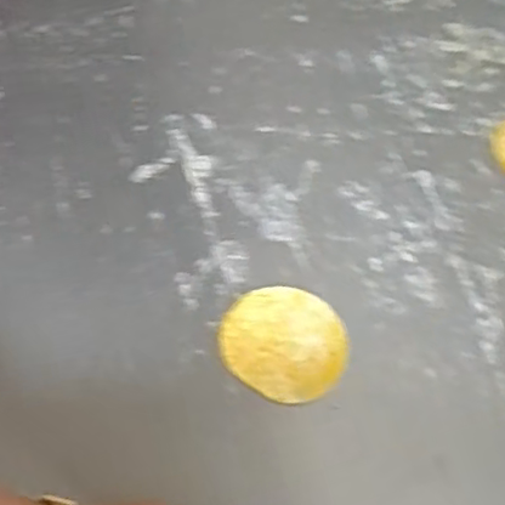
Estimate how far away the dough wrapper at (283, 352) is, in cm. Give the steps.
Edges: (218, 345), (350, 345)
Actual size ≈ 9.9 cm
Size in the image = 350 - 218 = 132 px
Focal length ≈ 750 px
Distance = focal length * actual size / size in the image = 750 * 9.9 / 132 = 56.2 cm
